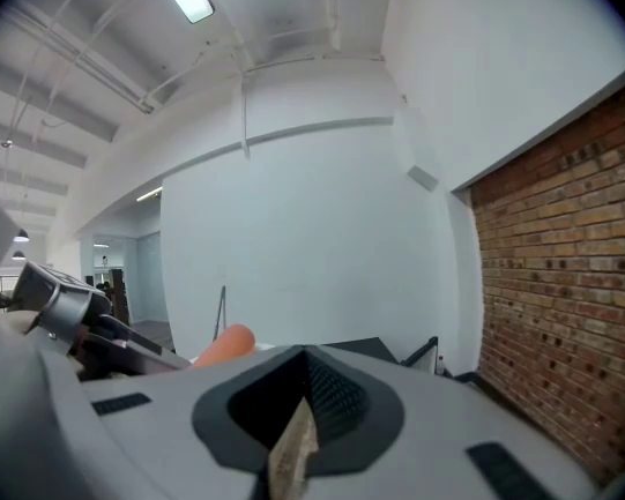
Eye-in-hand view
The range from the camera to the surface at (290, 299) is 118.1 cm.
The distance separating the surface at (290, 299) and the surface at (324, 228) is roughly 55.2 cm.
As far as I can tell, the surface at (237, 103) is 130.4 cm from the camera.
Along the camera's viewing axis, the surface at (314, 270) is 117.7 cm out.
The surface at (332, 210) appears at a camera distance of 119.1 cm.
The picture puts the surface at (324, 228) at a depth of 118.9 cm.
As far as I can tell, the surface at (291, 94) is 123.3 cm from the camera.
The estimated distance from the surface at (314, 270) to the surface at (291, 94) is 153.1 cm.
